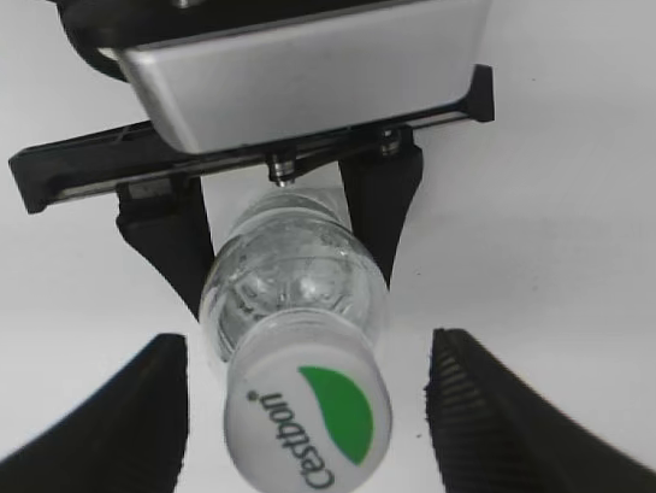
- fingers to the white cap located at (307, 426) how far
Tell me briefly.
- The distance from the fingertips to the white cap located at (307, 426) is 0.017 m.
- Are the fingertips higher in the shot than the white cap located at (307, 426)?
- Yes.
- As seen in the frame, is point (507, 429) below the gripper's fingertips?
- Yes.
